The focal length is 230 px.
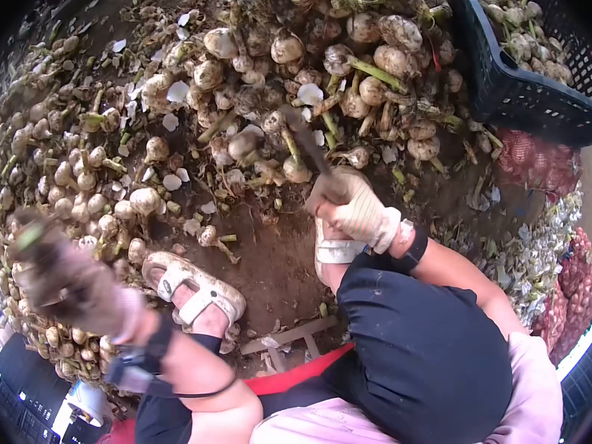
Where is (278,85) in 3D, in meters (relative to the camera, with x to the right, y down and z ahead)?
(-0.027, -0.212, 0.306)

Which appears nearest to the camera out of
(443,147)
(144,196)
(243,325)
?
(144,196)

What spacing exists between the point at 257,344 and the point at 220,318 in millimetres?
165

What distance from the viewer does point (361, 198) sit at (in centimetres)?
25.9

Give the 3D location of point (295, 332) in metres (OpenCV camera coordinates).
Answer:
(0.000, 0.281, 0.530)

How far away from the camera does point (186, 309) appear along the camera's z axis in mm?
395

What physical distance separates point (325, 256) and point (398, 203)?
7.65 inches

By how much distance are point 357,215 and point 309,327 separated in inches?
15.20

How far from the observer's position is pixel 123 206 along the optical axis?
1.192 feet

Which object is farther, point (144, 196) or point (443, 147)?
point (443, 147)

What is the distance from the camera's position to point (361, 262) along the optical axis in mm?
315

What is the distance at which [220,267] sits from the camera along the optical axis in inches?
18.48

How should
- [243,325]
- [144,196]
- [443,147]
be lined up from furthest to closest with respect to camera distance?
[243,325] → [443,147] → [144,196]

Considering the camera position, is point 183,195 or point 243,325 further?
point 243,325

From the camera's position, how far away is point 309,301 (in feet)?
1.705

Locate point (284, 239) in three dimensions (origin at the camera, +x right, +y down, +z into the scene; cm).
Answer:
(-2.3, 3.6, 46.8)

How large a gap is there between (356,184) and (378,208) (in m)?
0.042

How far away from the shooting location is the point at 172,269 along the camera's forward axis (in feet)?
1.322

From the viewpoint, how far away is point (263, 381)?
399mm

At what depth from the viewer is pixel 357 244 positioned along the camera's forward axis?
37.8cm

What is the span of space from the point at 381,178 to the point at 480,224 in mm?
343

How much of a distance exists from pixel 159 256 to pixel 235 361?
38.4 cm

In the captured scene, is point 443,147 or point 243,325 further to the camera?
point 243,325
